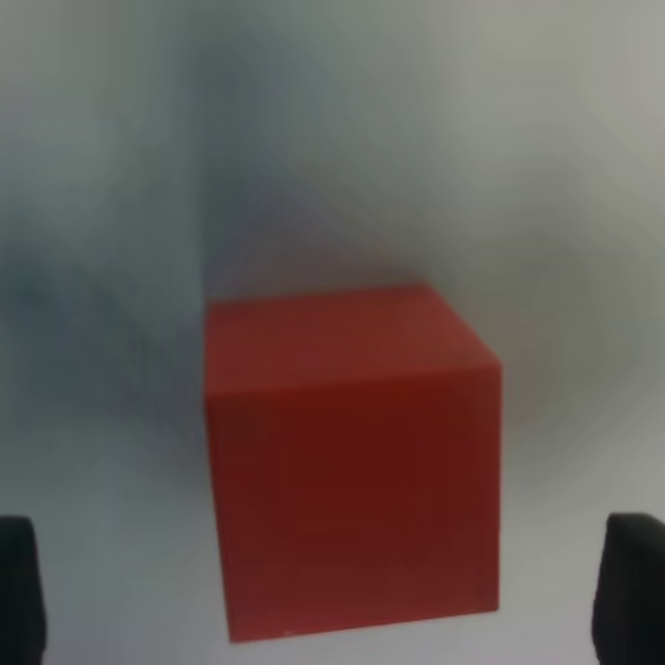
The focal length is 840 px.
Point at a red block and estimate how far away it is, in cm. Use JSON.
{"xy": [353, 457], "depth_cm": 11.6}
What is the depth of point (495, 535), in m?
0.121
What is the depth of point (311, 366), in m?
0.119
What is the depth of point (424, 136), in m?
0.139
